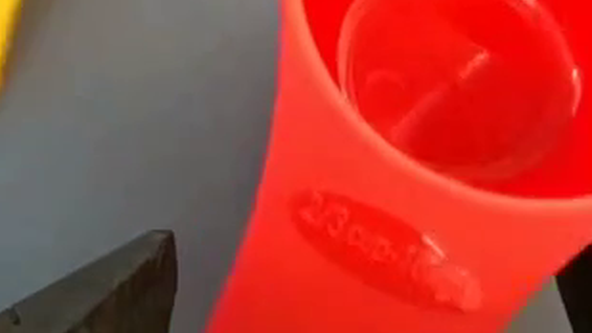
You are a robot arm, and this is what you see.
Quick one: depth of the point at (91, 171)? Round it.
15 centimetres.
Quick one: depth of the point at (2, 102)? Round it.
15 centimetres.
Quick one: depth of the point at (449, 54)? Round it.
12 centimetres.
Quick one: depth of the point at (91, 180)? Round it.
14 centimetres.
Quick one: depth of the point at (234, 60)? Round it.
15 centimetres.
